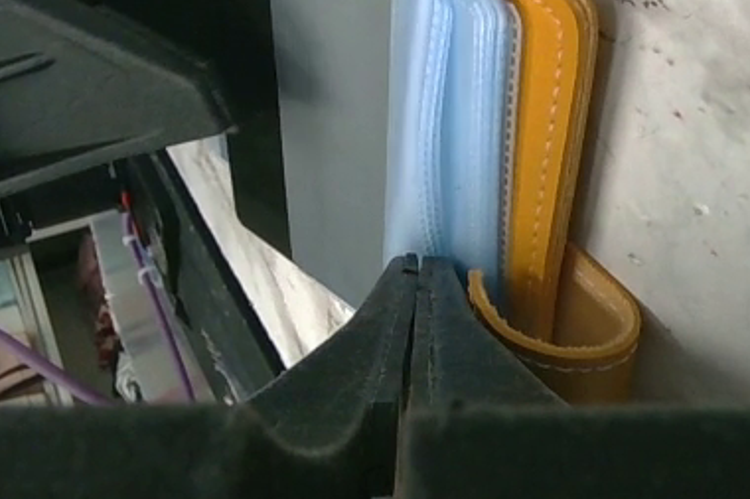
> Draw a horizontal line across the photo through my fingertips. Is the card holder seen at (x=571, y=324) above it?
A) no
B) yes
A
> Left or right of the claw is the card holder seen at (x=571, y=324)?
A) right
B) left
A
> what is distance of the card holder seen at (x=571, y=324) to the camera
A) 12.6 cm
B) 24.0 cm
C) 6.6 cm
A
